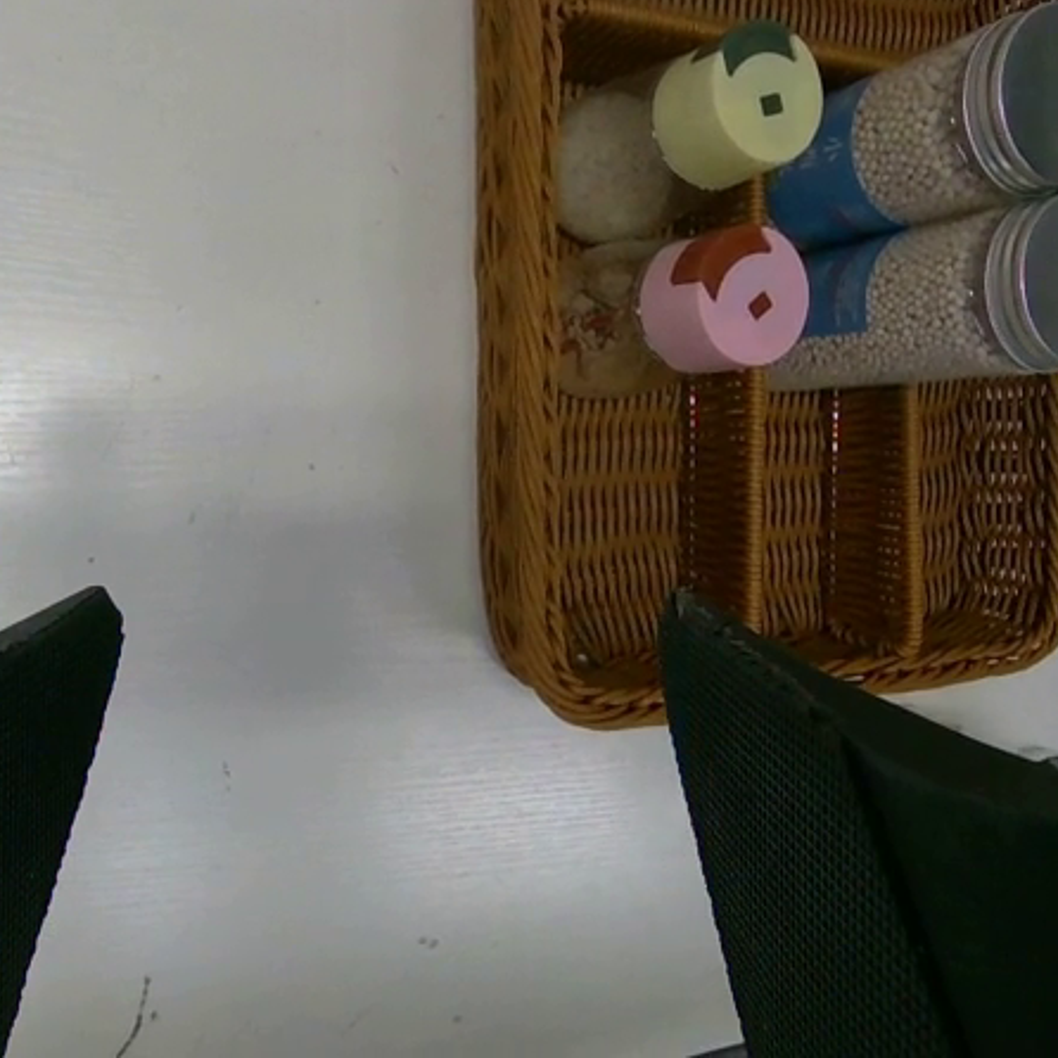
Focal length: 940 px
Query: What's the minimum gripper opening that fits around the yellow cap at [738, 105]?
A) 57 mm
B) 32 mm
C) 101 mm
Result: A
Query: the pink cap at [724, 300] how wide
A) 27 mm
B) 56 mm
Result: B
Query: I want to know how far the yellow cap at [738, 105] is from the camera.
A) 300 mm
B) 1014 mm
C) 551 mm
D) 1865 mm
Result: A
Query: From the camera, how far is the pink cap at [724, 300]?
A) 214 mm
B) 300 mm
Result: B
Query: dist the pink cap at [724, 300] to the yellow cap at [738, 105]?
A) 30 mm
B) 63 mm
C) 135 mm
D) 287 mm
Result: B
